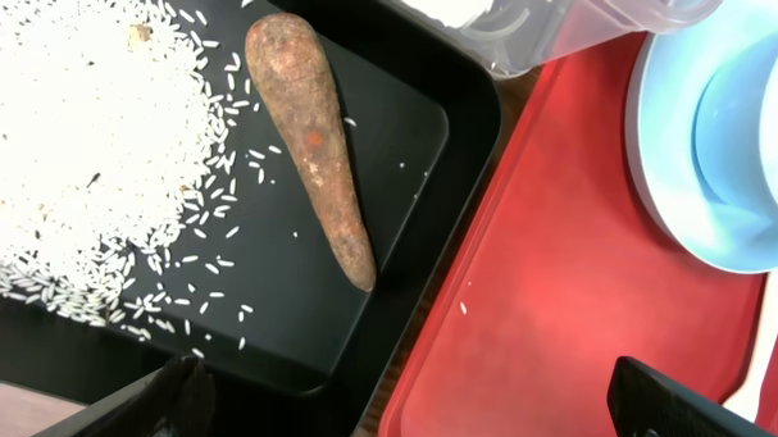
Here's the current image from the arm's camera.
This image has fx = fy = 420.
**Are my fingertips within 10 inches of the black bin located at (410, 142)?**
Yes

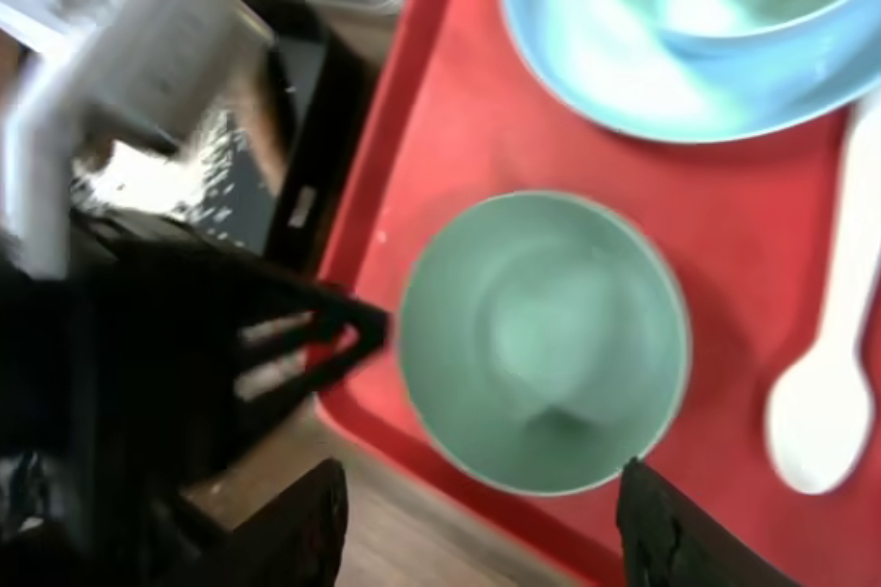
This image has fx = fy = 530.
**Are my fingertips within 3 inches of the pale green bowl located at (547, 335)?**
No

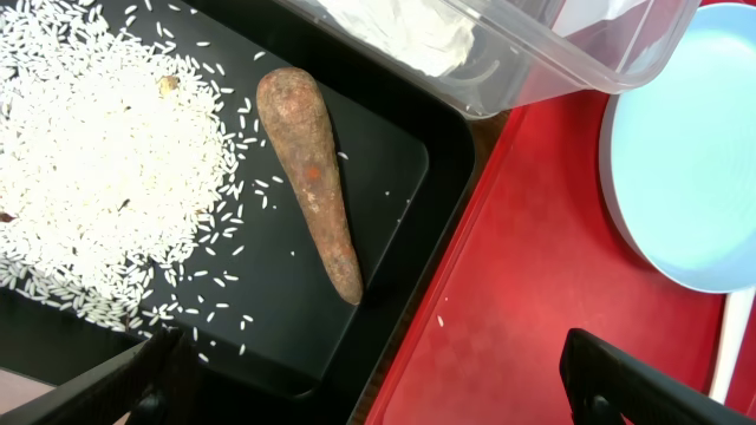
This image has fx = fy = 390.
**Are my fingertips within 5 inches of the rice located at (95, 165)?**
No

